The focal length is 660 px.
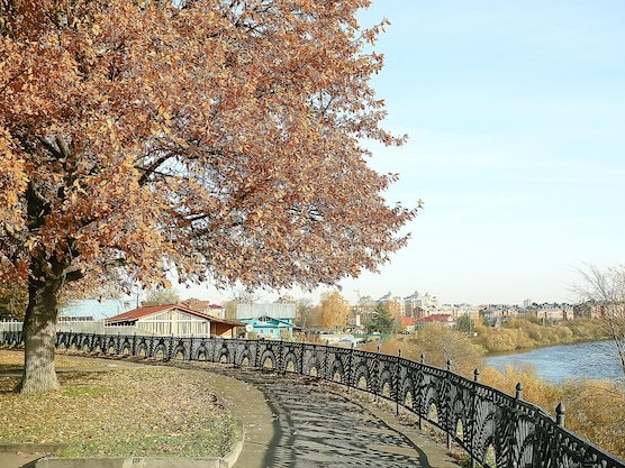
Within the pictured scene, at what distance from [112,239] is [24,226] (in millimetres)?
2233

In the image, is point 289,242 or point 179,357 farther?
point 179,357

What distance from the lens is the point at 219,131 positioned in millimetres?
12165

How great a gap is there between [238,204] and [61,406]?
564 centimetres

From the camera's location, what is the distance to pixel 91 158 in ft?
39.8

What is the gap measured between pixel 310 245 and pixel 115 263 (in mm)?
4685

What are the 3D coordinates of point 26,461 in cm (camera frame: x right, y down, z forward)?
(-406, 324, 951)

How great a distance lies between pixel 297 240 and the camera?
13.5m

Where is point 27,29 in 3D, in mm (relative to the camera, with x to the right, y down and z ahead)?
(-5161, -3707, 12140)

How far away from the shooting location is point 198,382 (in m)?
19.7

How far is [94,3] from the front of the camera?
39.7 feet

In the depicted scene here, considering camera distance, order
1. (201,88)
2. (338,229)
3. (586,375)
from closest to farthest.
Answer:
(201,88) → (338,229) → (586,375)

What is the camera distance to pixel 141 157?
1224 cm

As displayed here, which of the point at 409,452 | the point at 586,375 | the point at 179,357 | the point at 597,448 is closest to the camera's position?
the point at 597,448

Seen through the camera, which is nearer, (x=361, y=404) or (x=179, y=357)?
(x=361, y=404)

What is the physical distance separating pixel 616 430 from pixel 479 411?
112 ft

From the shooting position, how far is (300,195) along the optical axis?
40.7ft

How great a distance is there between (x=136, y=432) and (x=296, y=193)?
5.00m

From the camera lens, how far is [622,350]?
119 feet

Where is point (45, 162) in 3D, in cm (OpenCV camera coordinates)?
(-527, -142, 1324)

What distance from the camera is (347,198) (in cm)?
1423

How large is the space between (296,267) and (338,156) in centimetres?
272

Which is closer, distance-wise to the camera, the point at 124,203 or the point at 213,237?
the point at 124,203
